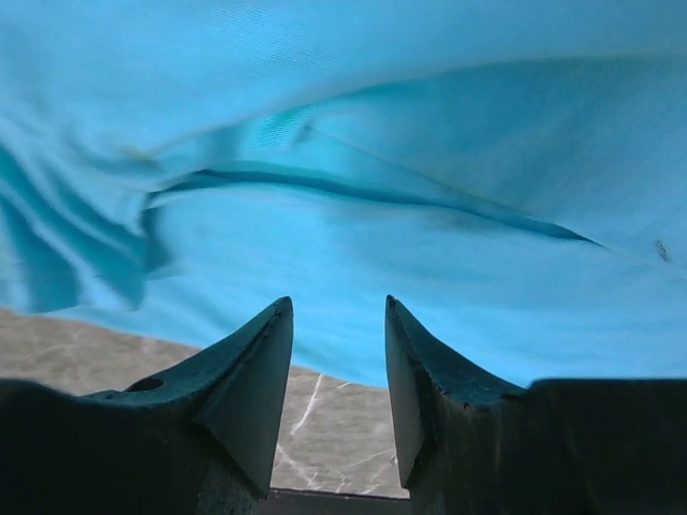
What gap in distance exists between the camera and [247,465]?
0.089 meters

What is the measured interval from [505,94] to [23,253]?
18.2cm

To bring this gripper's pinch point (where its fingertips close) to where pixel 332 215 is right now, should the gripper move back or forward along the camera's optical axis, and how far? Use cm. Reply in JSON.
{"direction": "forward", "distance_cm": 2.0}

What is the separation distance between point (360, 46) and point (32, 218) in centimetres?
13.4

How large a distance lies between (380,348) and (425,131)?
12.1 centimetres

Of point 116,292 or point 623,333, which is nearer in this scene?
point 116,292

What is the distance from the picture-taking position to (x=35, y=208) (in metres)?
0.153

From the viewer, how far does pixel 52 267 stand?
16.5 centimetres

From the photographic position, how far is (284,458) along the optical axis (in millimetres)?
336

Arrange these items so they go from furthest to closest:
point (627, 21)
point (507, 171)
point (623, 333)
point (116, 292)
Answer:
point (623, 333) > point (116, 292) > point (507, 171) > point (627, 21)

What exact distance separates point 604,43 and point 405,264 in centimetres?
10.4

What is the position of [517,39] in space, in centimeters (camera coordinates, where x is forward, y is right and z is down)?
(12.2, 4.8, -6.3)

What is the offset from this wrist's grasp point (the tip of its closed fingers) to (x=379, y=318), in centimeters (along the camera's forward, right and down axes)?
(5.9, 1.9, 1.2)

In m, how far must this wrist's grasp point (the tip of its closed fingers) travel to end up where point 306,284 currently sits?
0.052

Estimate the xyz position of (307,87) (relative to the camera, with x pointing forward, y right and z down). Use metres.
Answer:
(0.131, -0.014, -0.052)

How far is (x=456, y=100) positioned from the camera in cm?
13.5

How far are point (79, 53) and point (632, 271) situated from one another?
21.6 cm

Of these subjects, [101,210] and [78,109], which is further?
[101,210]

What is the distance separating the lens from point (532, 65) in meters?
0.127

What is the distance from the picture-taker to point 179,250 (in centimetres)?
19.1

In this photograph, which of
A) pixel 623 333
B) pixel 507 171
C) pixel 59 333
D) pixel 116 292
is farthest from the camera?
pixel 59 333

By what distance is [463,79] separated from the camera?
0.430ft

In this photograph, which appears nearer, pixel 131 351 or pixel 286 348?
pixel 286 348

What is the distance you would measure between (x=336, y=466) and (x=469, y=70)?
309 mm

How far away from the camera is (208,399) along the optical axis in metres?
0.068

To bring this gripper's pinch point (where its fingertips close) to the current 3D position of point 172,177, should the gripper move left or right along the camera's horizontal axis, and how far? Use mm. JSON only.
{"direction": "left", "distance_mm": 59}

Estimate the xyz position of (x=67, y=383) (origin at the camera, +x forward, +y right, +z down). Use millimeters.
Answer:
(294, -201, 90)
